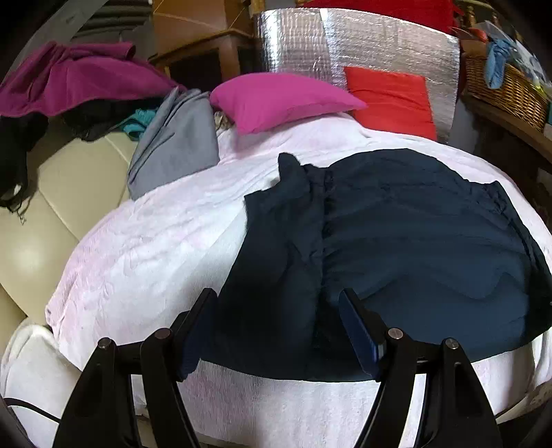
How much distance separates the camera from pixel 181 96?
51.7 cm

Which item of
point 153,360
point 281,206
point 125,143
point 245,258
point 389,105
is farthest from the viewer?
point 389,105

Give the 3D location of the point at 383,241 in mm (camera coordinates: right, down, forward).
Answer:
(87, 4, 154)

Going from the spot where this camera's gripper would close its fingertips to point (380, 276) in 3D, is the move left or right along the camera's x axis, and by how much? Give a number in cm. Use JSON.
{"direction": "right", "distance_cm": 7.5}

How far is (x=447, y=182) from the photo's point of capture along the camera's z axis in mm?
200

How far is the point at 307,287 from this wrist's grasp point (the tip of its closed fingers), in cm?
2.6

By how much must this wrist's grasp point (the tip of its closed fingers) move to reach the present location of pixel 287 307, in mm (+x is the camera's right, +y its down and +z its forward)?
(8, 12, 4)

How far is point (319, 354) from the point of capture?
0.115 m

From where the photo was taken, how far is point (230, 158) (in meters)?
0.512

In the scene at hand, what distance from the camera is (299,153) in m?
0.480

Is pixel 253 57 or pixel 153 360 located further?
pixel 253 57

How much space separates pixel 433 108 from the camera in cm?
65.2

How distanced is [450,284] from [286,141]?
489 mm

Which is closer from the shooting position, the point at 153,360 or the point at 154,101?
the point at 153,360

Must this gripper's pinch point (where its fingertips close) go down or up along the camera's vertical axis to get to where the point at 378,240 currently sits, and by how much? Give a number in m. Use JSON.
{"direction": "up", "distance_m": 0.031}

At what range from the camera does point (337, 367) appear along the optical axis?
10.8 cm

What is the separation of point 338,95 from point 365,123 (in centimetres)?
25.4

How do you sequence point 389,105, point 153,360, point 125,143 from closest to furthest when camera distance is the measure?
point 153,360, point 125,143, point 389,105

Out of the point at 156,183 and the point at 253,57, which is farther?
the point at 253,57

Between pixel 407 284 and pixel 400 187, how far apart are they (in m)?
0.121

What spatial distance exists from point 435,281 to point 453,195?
0.465ft

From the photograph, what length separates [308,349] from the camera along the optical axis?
0.384 ft

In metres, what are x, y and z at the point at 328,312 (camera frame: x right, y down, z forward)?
(0.035, 0.050, 0.129)

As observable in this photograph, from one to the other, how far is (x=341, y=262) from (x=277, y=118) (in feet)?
1.273

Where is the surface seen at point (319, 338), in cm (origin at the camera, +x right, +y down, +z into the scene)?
(2.8, 6.5, 12.0)

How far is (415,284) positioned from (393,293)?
19mm

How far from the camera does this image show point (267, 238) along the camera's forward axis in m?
0.177
